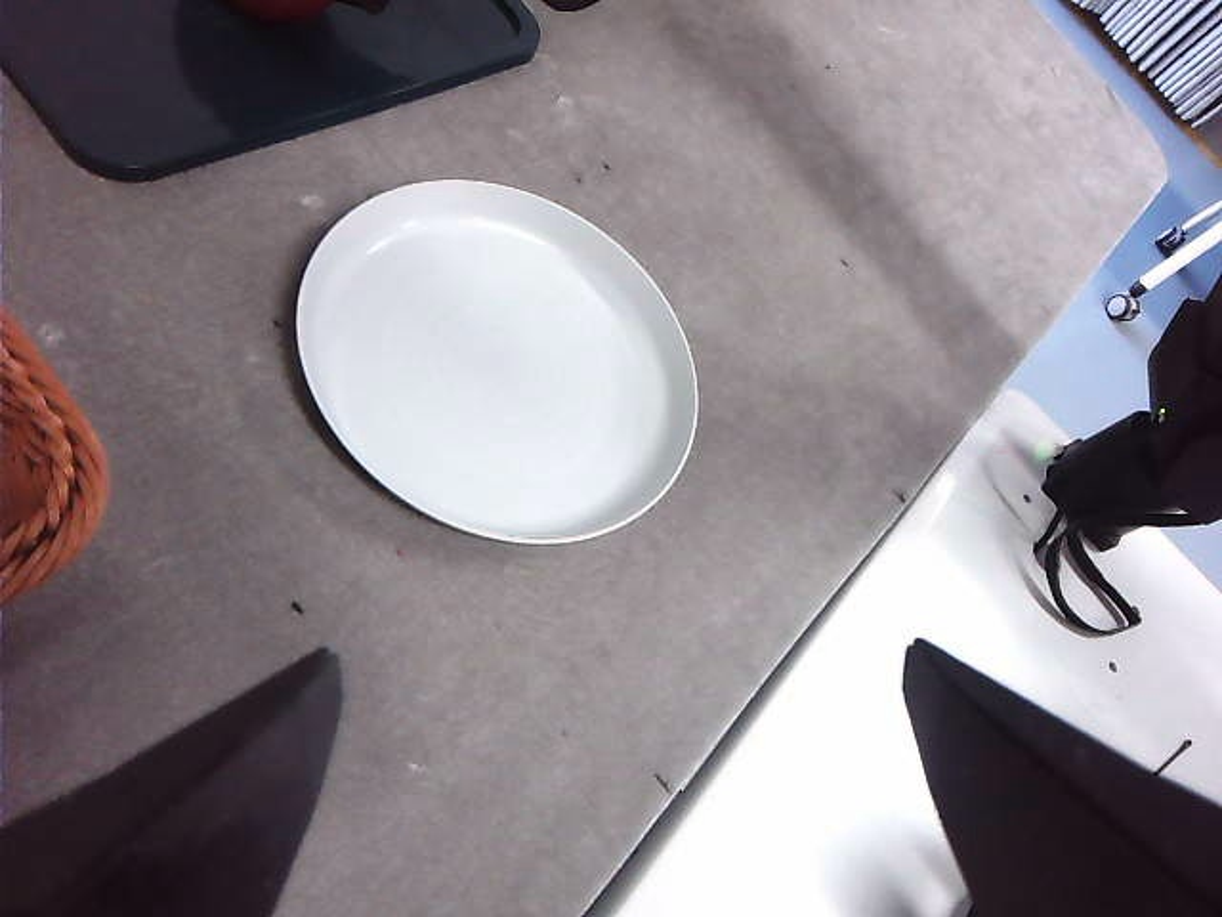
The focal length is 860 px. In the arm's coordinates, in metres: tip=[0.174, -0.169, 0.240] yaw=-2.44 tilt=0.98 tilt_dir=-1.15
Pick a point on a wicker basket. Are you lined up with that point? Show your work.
Wicker basket: at (52, 459)
Going straight down, the gripper lands at: (385, 871)
Gap right in the picture ≈ -0.119 m
Gap up in the picture ≈ 0.093 m
Picture right, in the arm's axes = (cos(yaw), sin(yaw)) = (cos(-2.44), sin(-2.44)) = (-0.764, -0.645)
Picture up, in the arm's axes = (-sin(yaw), cos(yaw)) = (0.645, -0.764)
Move = gap right · picture right + gap up · picture up = -0.119 · (-0.764, -0.645) + 0.093 · (0.645, -0.764) = (0.151, 0.006) m
Target = tip + move = (0.174, -0.169) + (0.151, 0.006) = (0.325, -0.163) m
Length of the move = √(0.151² + 0.006²) = 0.151 m
Lined up (within 0.02 m)? 0.151 ≥ 0.02, so no
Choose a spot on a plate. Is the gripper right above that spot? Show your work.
Plate: at (493, 358)
Going straight down, the gripper lands at: (385, 871)
Gap right in the picture ≈ 0.016 m
Gap up in the picture ≈ 0.216 m
Picture right, in the arm's axes = (cos(yaw), sin(yaw)) = (cos(-2.44), sin(-2.44)) = (-0.764, -0.645)
Picture up, in the arm's axes = (-sin(yaw), cos(yaw)) = (0.645, -0.764)
Move = gap right · picture right + gap up · picture up = 0.016 · (-0.764, -0.645) + 0.216 · (0.645, -0.764) = (0.127, -0.175) m
Target = tip + move = (0.174, -0.169) + (0.127, -0.175) = (0.301, -0.344) m
Length of the move = √(0.127² + (-0.175)²) = 0.216 m
Lined up (within 0.02 m)? 0.216 ≥ 0.02, so no
